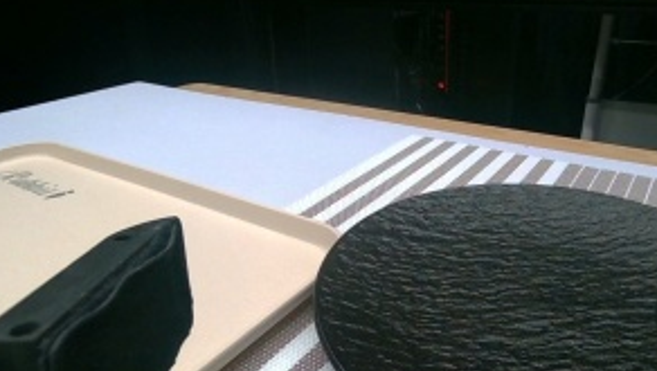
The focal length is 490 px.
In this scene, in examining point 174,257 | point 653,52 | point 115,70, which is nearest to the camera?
point 174,257

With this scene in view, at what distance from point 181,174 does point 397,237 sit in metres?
0.23

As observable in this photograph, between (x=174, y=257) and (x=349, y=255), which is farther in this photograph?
(x=349, y=255)

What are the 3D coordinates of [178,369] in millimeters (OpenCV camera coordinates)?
(-63, 79, 212)

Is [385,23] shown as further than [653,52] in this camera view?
Yes

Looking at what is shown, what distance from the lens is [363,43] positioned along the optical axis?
1.80 meters

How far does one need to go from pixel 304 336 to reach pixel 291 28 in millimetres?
1463

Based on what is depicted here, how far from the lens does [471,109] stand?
1.90 m

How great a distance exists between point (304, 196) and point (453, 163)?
0.13m

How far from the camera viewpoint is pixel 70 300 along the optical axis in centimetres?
6.6

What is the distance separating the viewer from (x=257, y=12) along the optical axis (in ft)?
4.76

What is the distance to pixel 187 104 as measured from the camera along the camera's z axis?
63.9 centimetres

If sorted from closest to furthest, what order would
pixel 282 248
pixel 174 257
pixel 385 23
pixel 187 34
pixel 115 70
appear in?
pixel 174 257
pixel 282 248
pixel 115 70
pixel 187 34
pixel 385 23

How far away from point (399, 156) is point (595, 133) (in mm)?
1469

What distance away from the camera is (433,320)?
0.21m

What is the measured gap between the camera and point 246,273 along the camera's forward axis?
27.7 cm

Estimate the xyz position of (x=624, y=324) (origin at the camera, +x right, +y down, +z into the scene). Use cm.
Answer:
(12.9, 6.1, 19.9)

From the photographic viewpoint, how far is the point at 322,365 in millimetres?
211

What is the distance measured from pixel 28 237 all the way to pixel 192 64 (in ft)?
3.34

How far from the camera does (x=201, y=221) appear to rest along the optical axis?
0.34 metres

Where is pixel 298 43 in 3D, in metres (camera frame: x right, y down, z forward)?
(-0.092, -0.455, 1.606)

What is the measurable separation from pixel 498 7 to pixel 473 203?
3.495 ft
